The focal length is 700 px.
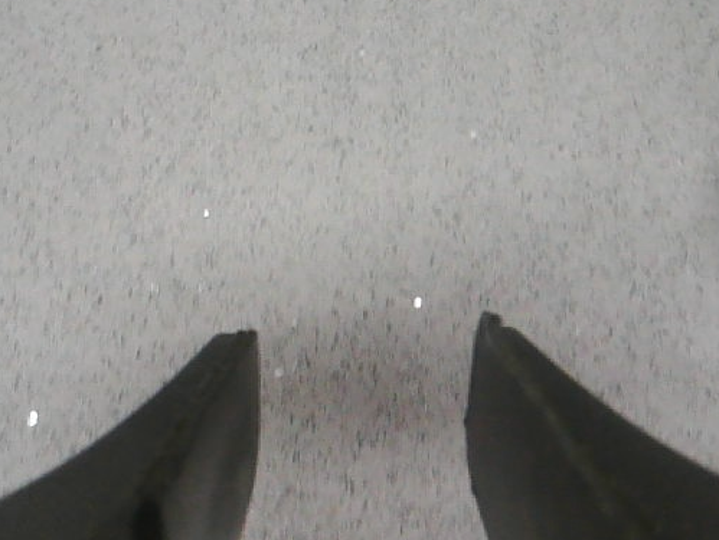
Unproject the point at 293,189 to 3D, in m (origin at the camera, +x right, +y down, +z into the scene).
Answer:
(-0.037, -0.045, 0.388)

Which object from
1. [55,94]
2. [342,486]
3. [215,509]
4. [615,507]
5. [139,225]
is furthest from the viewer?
[55,94]

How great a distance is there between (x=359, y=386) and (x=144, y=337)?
11.2 centimetres

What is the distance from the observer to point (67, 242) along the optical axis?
383mm

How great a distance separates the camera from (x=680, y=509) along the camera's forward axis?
2.71 inches

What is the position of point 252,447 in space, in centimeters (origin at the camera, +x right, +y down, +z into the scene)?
(-1.7, 2.8, 11.4)

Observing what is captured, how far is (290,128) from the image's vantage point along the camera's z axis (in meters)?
0.398

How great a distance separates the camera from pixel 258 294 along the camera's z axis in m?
0.372

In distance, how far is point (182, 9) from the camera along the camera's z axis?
1.393ft

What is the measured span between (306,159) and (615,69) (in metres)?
0.187

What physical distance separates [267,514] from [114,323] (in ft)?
0.403

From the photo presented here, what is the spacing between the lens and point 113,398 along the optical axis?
359 millimetres

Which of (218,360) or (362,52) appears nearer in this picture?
(218,360)

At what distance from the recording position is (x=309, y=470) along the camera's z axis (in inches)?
13.64

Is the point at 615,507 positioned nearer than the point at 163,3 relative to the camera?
Yes

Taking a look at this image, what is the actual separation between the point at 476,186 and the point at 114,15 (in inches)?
9.60

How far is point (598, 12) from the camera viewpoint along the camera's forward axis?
0.414 metres

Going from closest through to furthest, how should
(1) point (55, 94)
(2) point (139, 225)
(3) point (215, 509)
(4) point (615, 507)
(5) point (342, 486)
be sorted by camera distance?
(4) point (615, 507), (3) point (215, 509), (5) point (342, 486), (2) point (139, 225), (1) point (55, 94)

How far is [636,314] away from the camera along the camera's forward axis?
1.187ft

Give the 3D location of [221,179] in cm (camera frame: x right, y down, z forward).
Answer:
(-7.7, -5.1, 39.1)

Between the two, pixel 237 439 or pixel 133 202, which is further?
pixel 133 202

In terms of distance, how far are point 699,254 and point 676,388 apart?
0.235ft
